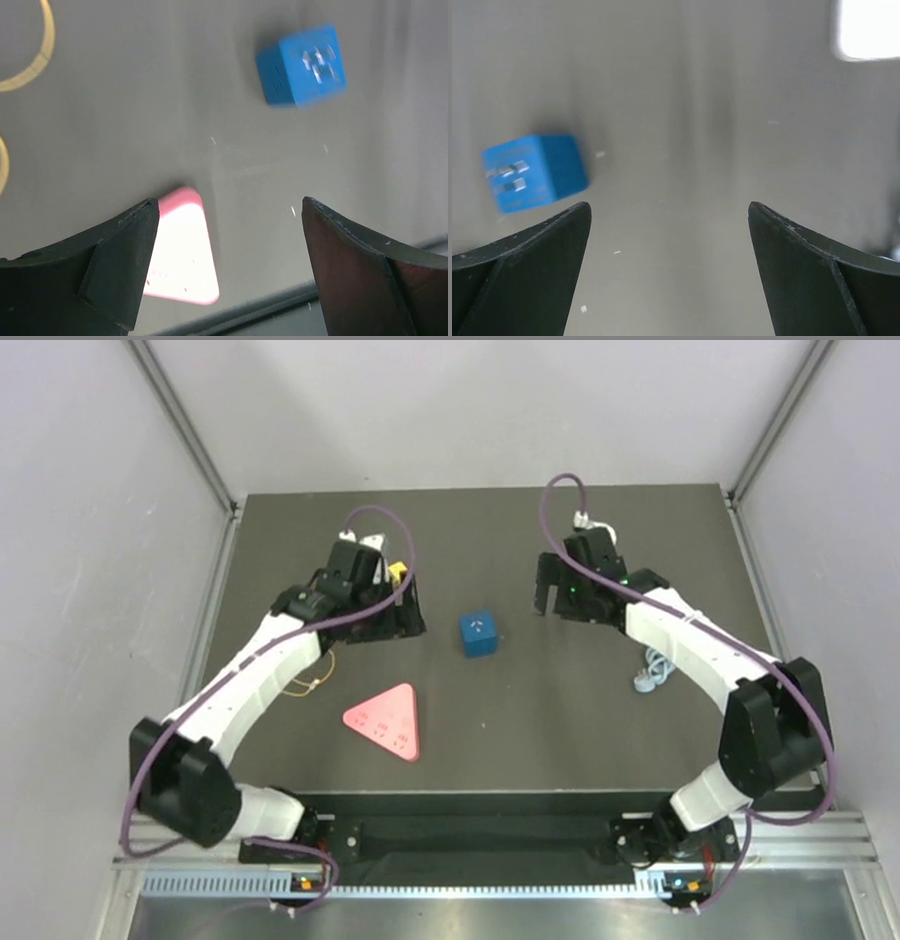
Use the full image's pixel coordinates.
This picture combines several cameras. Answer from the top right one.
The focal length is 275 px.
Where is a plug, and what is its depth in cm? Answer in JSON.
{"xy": [532, 173], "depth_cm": 22.9}
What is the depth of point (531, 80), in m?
0.28
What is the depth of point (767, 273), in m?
0.12
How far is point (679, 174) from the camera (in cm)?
26.6
